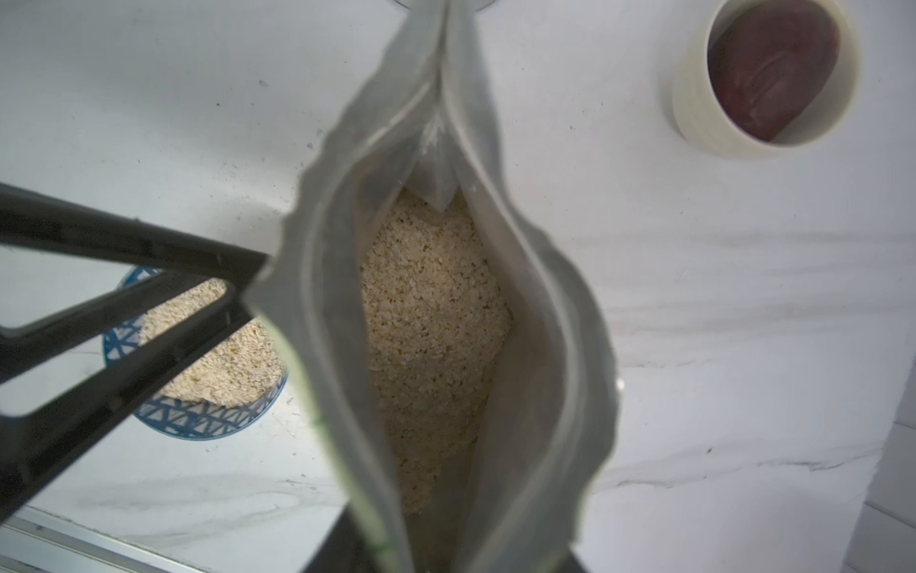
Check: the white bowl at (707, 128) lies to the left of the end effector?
no
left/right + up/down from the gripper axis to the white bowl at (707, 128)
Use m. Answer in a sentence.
Aligning the claw with the white bowl at (707, 128) in the tool frame takes 0.189 meters right and 0.080 meters up.
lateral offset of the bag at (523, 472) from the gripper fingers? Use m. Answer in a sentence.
The side-to-side move that centers the gripper on the bag at (523, 472) is 0.018 meters right.
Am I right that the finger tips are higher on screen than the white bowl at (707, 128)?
No.
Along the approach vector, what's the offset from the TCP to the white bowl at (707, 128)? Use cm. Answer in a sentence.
For the fingertips to be even with the white bowl at (707, 128), the arm must advance 19.6 centimeters.
